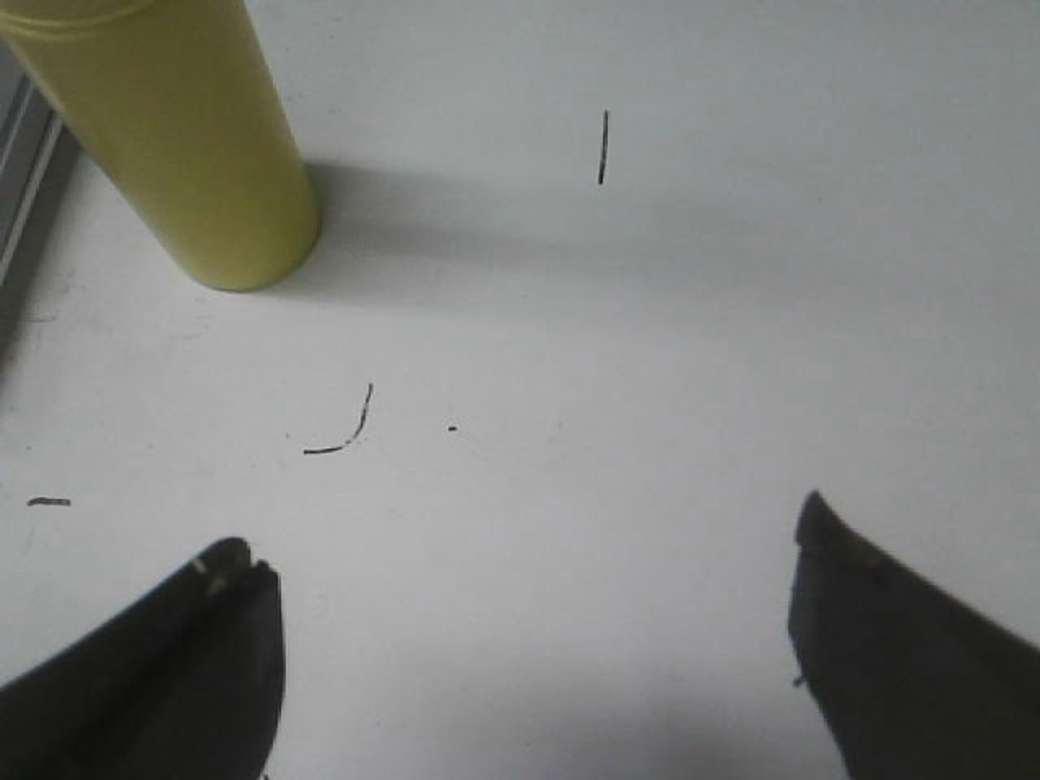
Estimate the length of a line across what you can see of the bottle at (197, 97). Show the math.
Actual span ~ 6.3 cm
Edge pixels: (102, 169), (261, 50)
Span in the image = sqrt((261 - 102)**2 + (169 - 50)**2) = 199 px
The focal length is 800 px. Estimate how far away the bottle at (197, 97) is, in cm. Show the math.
Depth = focal length * actual span / span in the image = 800 * 6.3 / 199 = 25.3 cm
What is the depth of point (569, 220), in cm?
34.7
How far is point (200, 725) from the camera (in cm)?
9.3
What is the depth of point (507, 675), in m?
0.279
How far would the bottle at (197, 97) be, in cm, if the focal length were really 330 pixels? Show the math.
Depth = focal length * actual span / span in the image = 330 * 6.3 / 199 = 10.4 cm
